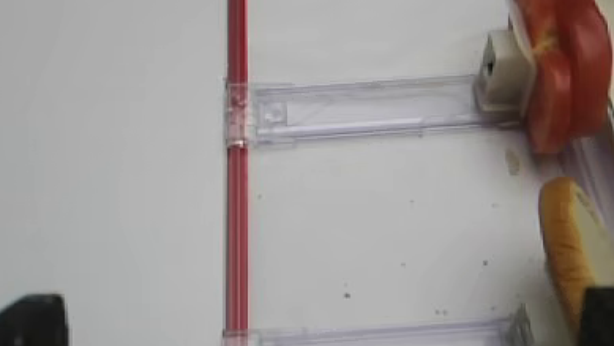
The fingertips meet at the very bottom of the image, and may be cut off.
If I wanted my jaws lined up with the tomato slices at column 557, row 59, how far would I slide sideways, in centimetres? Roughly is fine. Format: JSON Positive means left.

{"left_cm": -11}

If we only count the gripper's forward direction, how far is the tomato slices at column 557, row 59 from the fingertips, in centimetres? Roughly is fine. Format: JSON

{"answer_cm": 23}

